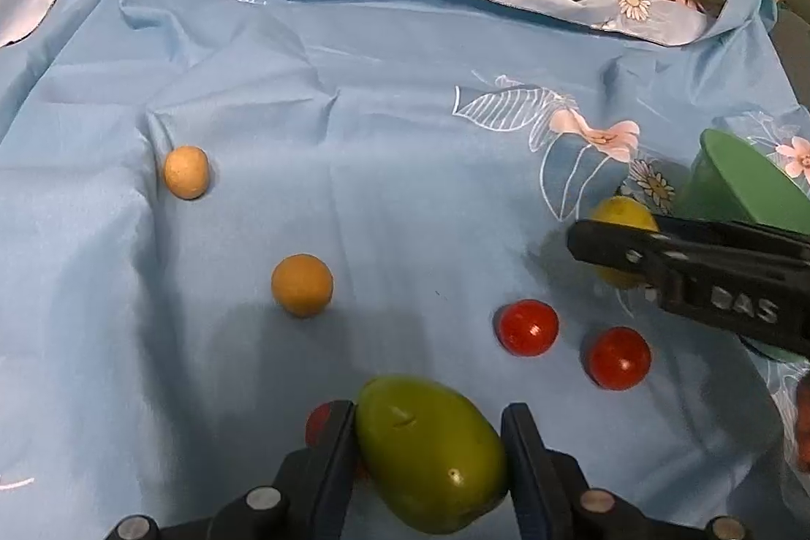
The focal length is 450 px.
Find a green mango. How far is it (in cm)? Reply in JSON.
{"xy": [430, 465], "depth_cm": 9.3}
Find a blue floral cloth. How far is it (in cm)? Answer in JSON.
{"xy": [361, 132], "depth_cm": 25.4}
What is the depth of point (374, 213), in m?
0.234
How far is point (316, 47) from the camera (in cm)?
31.7
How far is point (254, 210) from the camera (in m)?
0.212
